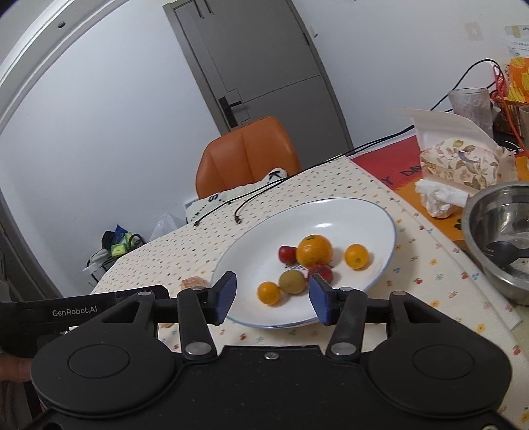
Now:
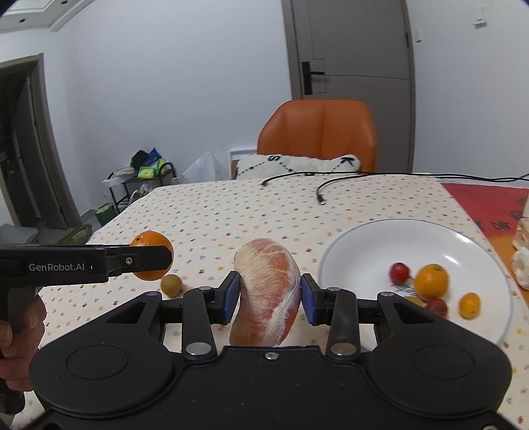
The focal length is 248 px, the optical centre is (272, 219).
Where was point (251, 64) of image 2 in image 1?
[175, 118]
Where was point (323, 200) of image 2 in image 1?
[240, 219]
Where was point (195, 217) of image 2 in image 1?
[146, 270]
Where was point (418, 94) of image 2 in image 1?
[333, 84]
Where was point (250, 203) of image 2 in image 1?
[185, 244]
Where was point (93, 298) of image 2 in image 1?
hidden
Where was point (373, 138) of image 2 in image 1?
[289, 145]
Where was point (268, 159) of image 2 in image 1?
[209, 200]
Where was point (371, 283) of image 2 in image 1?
[271, 272]
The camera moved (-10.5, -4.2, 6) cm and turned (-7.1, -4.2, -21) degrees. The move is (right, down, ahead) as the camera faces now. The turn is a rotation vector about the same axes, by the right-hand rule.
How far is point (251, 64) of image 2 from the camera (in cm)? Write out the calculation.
Same point in image 1: (175, 118)
Lens distortion: too large to triangulate
Estimated depth ≈ 145.0 cm
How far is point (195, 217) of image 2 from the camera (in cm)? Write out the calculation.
Same point in image 1: (146, 270)
Lens distortion: too large to triangulate
Estimated depth ≈ 43.4 cm
